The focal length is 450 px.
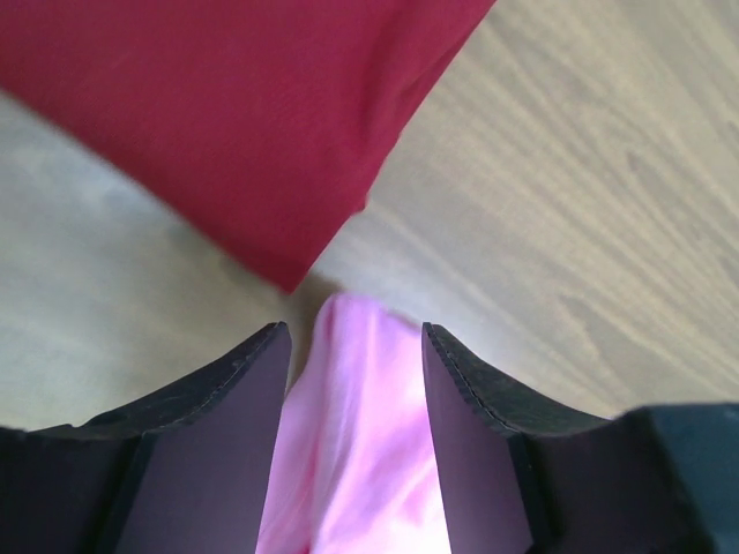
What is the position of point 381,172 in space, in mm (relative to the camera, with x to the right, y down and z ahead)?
(4, -51, 208)

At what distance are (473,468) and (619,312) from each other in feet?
0.79

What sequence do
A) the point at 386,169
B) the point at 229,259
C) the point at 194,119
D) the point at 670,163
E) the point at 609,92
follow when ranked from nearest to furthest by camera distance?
the point at 194,119
the point at 229,259
the point at 386,169
the point at 609,92
the point at 670,163

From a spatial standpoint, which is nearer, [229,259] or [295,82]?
[295,82]

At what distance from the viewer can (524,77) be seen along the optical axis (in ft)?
0.75

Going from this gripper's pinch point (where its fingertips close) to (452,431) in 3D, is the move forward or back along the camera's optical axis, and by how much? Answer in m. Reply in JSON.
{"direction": "back", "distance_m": 0.053}

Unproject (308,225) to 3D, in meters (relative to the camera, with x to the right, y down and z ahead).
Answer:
(-0.025, -0.022, 0.175)

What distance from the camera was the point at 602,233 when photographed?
0.26 m

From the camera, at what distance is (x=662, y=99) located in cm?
26.7

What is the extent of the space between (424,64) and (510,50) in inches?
2.74

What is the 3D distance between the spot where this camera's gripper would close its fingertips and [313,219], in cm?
5.1

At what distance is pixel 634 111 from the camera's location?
26.0 cm

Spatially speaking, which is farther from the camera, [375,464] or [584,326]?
[584,326]

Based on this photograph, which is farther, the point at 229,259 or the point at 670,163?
the point at 670,163

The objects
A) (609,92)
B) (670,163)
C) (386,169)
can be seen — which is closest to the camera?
(386,169)

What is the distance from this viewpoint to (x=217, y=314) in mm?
189

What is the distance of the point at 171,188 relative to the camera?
0.514ft

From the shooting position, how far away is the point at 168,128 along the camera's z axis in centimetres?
15.1

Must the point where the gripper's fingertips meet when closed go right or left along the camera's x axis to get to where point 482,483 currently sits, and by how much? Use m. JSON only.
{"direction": "right", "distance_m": 0.023}

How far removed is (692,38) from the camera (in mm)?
270

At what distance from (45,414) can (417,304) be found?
0.16 metres

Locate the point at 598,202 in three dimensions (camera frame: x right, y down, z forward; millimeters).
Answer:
(130, -47, 259)

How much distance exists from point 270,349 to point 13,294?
11.1cm

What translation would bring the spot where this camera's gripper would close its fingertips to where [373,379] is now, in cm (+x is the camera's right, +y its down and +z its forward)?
(0.6, 2.5, 4.6)

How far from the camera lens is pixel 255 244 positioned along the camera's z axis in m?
0.17

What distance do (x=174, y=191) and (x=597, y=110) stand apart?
22.5 centimetres

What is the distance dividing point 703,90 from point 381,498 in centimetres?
30.6
